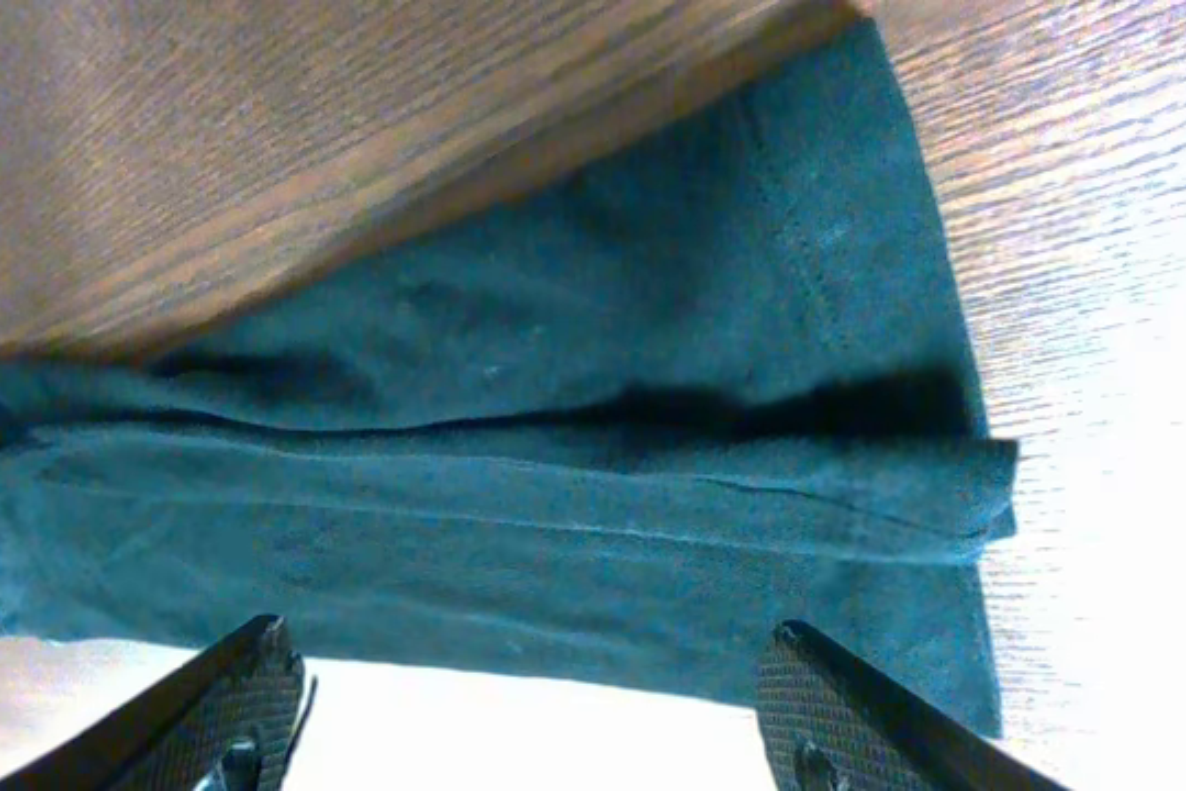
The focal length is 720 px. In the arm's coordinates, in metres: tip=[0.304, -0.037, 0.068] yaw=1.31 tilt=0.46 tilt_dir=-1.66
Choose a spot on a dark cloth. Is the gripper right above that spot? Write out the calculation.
Dark cloth: pixel (585, 442)
Where the gripper would land: (682, 400)
Error right in the image ≈ -0.019 m
Error up in the image ≈ -0.013 m
Image right, in the arm's axes = (cos(yaw), sin(yaw)) = (cos(1.31), sin(1.31)) = (0.258, 0.966)
Image up, in the arm's axes = (-sin(yaw), cos(yaw)) = (-0.966, 0.258)
Move = error right * image right + error up * image up = -0.019 * (0.258, 0.966) + (-0.013) * (-0.966, 0.258) = (0.008, -0.022) m
Goal = tip + move = (0.304, -0.037) + (0.008, -0.022) = (0.312, -0.059) m
Length of the move = sqrt(0.008^2 + (-0.022)^2) = 0.023 m
Lined up (within 0.02 m)? 0.023 >= 0.02, so no
